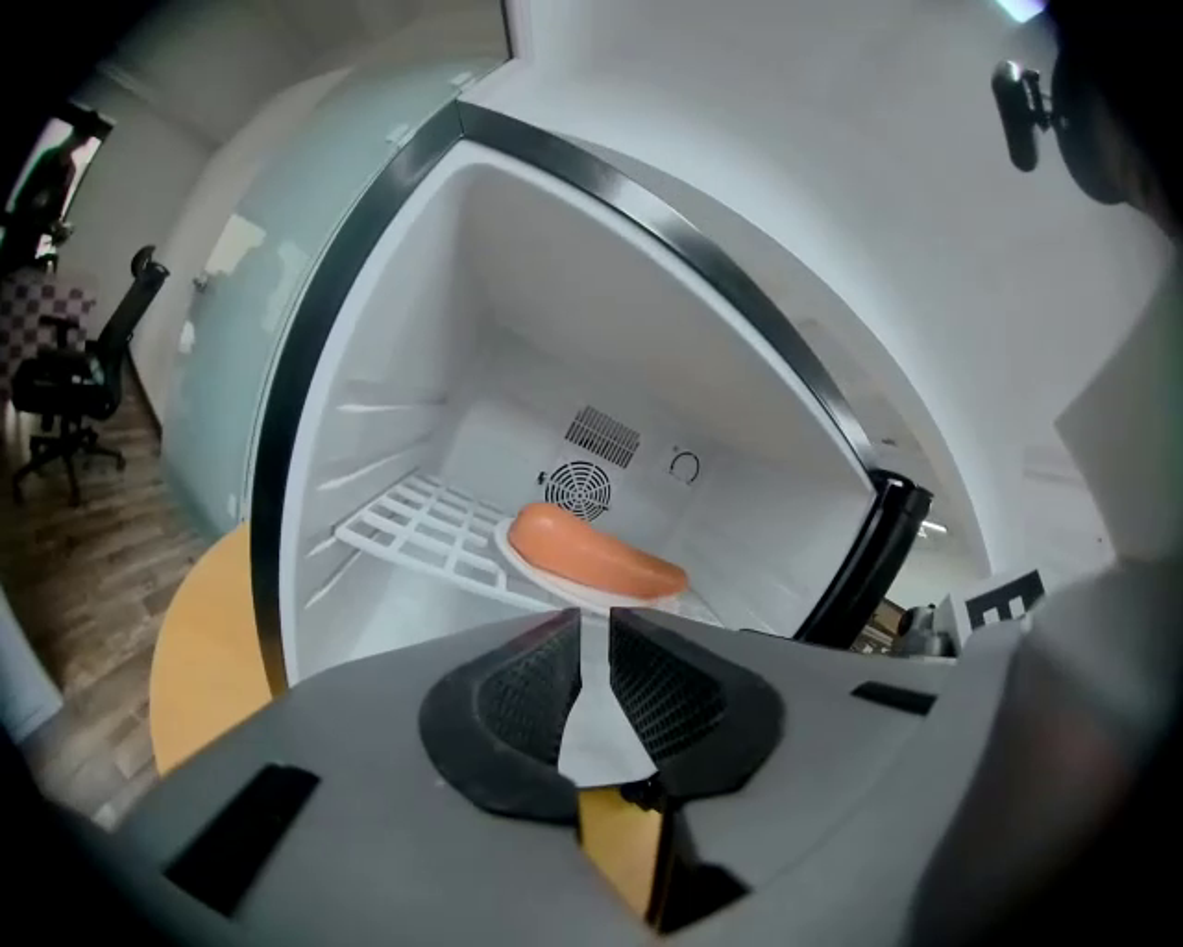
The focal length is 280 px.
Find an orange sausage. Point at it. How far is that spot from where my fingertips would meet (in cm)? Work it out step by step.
Where the fingertips would meet: pixel (612, 600), depth ≈ 11.0 cm
Orange sausage: pixel (548, 537), depth ≈ 19.1 cm
Forward = object depth − fingertip depth = 19.1 − 11.0 = 8.1 cm
Right of the fingertips ≈ -4.0 cm
Down from the fingertips ≈ -0.7 cm
Distance = √(forward² + right² + down²) = √(8.1² + (-4.0)² + (-0.7)²) = 9.1 cm
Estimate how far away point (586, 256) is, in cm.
11.2
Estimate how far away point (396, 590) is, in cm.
30.3
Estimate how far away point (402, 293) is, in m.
0.097
